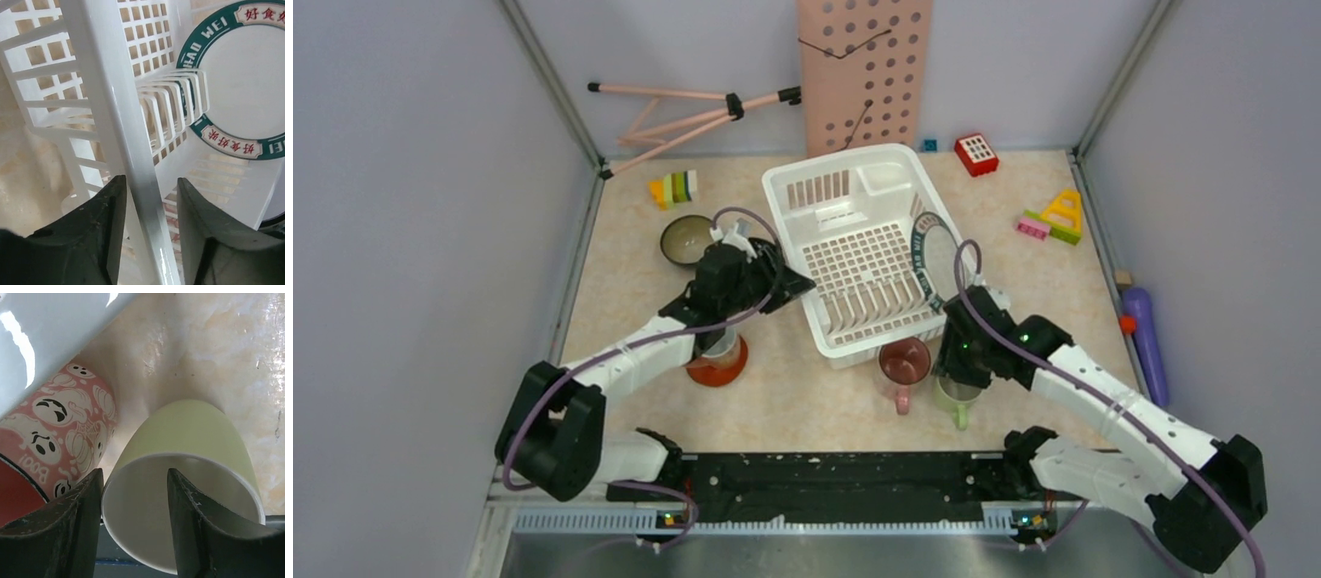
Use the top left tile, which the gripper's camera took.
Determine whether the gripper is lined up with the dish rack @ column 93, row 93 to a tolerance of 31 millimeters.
no

